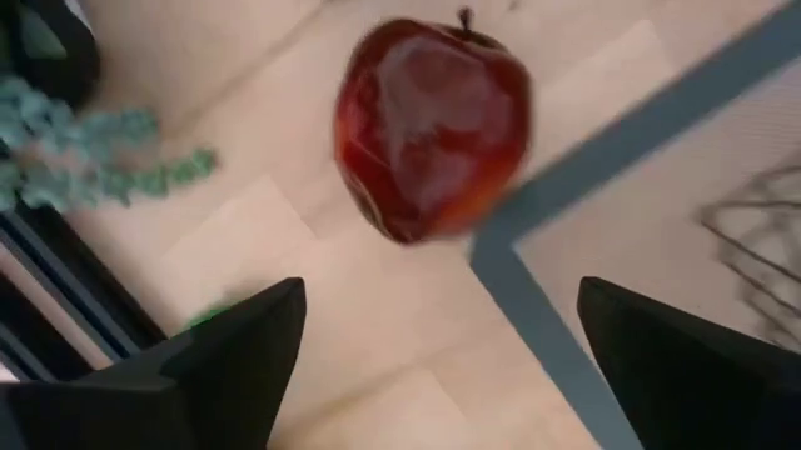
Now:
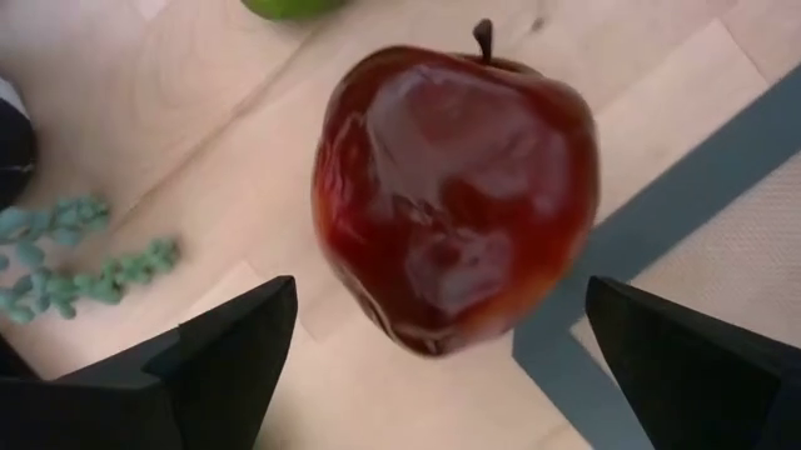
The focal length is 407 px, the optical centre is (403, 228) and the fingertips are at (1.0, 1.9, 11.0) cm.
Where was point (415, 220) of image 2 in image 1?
[406, 144]
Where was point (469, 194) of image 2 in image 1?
[441, 130]
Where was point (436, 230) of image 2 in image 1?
[420, 152]
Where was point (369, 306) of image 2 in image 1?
[367, 207]
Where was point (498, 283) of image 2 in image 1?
[456, 192]
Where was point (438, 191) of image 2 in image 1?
[424, 125]
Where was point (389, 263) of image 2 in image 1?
[386, 173]
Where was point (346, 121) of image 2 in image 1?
[364, 69]
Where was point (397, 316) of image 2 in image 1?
[387, 212]
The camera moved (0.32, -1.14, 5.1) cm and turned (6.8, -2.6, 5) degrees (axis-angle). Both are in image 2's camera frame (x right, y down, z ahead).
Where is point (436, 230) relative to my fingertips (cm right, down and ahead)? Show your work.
In image 1: (420, 152)
Lens distortion: small
With the camera's turn undone = (420, 152) rotated by (-6.8, 2.6, -5) degrees = (434, 199)
Disparity in y = 199 - 230 = -31 px
Pixels from centre = 199 - 228 = -29 px
Depth = (focal length · move down - pixels from centre · move ahead) / disparity = (407 · (-1.14) - (-29) · 5.1) / (-31) = (-463.98 - (-147.9)) / (-31) = -316.08 / (-31) = 10.2 cm
Right of the camera = (x - centre x) · depth / focal length = (436 - 403) · 10.2 / 407 = 0.8 cm
Down from the camera = (y - centre y) · depth / focal length = (230 - 228) · 10.2 / 407 = 0.1 cm
Offset = (right, down, depth) - fingertips = (0.8, 0.1, 10.2) - (1.0, 1.9, 11.0) = (-0.2, -1.8, -0.8) cm
Between the fingers? no
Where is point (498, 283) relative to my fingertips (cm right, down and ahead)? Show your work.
In image 1: (456, 192)
Lens distortion: small
With the camera's turn undone = (456, 192) rotated by (-6.8, 2.6, -5) degrees = (473, 235)
Disparity in y = 235 - 283 = -48 px
Pixels from centre = 235 - 228 = 7 px
Depth = (focal length · move down - pixels from centre · move ahead) / disparity = (407 · (-1.14) - 7 · 5.1) / (-48) = (-463.98 - 35.7) / (-48) = -499.68 / (-48) = 10.4 cm
Right of the camera = (x - centre x) · depth / focal length = (498 - 403) · 10.4 / 407 = 2.4 cm
Down from the camera = (y - centre y) · depth / focal length = (283 - 228) · 10.4 / 407 = 1.4 cm
Offset = (right, down, depth) - fingertips = (2.4, 1.4, 10.4) - (1.0, 1.9, 11.0) = (1.4, -0.5, -0.6) cm
Between the fingers? yes
